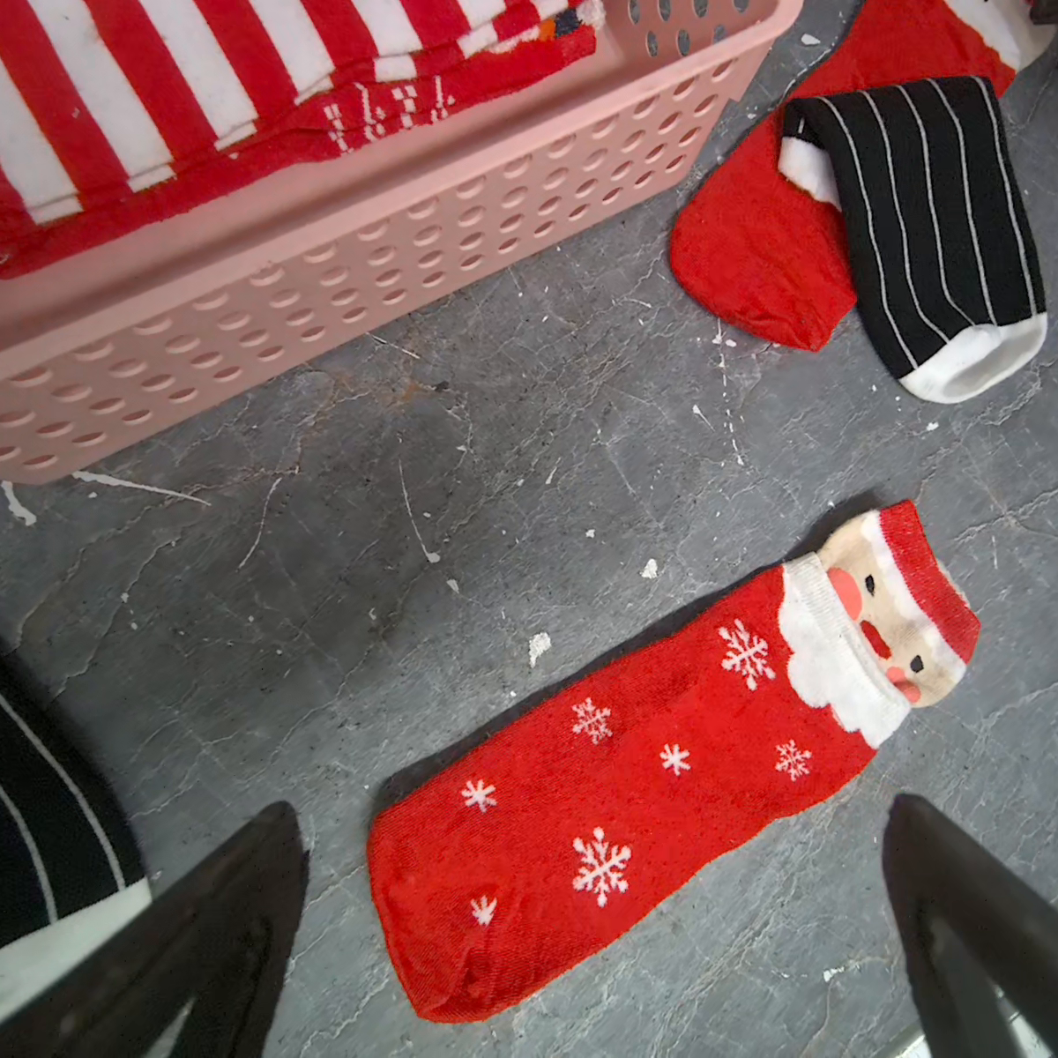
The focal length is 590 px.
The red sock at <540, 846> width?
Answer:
3.1 in
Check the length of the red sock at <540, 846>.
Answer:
9.7 in
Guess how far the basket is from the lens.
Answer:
5.3 in
